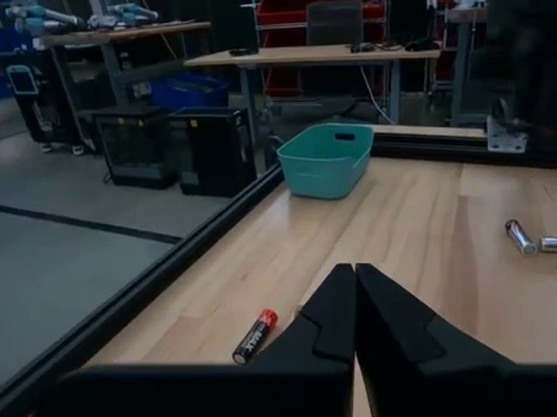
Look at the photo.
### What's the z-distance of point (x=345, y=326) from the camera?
6.7 cm

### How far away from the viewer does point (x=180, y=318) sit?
34.5 cm

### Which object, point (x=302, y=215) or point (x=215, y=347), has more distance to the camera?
Point (x=302, y=215)

